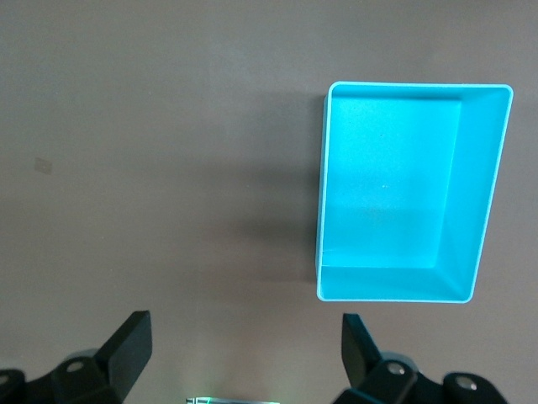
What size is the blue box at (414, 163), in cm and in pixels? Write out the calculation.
Physical size: about 32.2 cm
Edge pixels: (408, 300), (418, 84)
Size in pixels = sqrt((418 - 408)^2 + (300 - 84)^2) = 216 px
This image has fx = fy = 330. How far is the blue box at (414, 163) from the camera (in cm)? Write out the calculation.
Depth = focal length * physical size / size in pixels = 330 * 32.2 / 216 = 49.2 cm
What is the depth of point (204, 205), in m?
0.572
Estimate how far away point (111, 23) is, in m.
0.502
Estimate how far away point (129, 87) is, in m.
0.525
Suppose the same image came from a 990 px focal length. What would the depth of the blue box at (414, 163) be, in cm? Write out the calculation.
Depth = focal length * physical size / size in pixels = 990 * 32.2 / 216 = 147.6 cm
